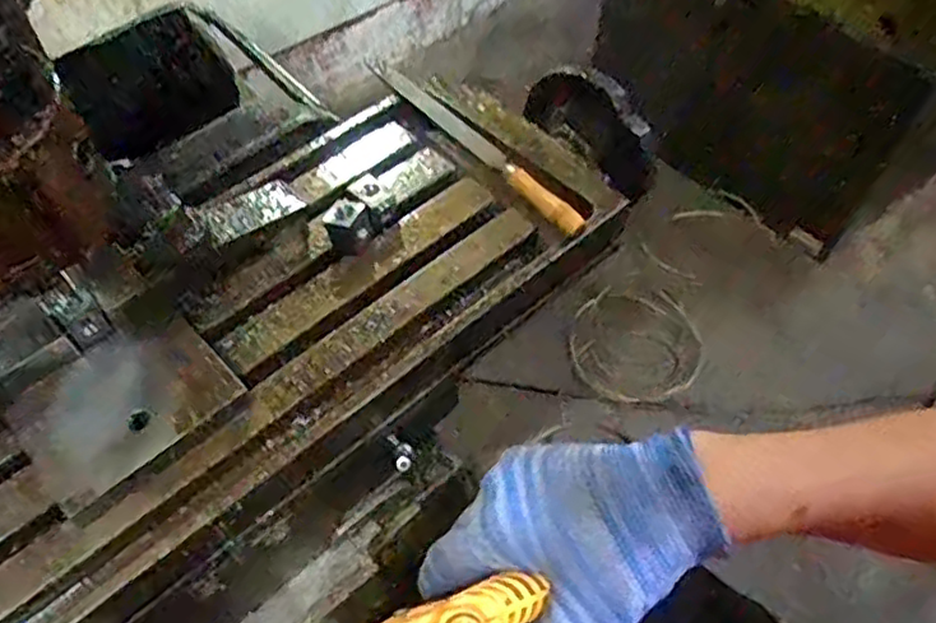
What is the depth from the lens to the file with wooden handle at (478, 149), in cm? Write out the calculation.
Edge pixels: (368, 63), (580, 232)
Physical size across the line of sight ≈ 23.4 cm
Size in the image = √((580 − 368)² + (232 − 63)²) = 271 px
Focal length ≈ 730 px
Distance from the camera = focal length × physical size / size in the image = 730 × 23.4 / 271 = 63.0 cm
